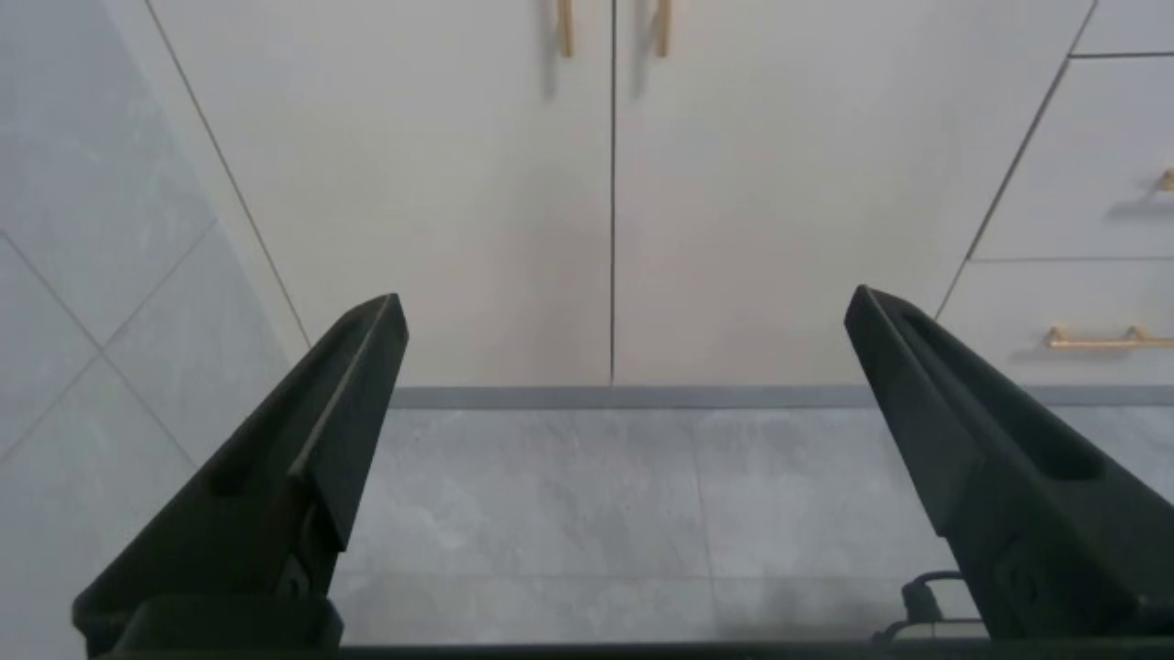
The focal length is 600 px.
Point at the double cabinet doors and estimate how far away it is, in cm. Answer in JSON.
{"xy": [459, 184], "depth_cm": 56.1}
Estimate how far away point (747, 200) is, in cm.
57.7
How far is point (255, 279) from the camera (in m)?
0.637
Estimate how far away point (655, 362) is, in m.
0.744
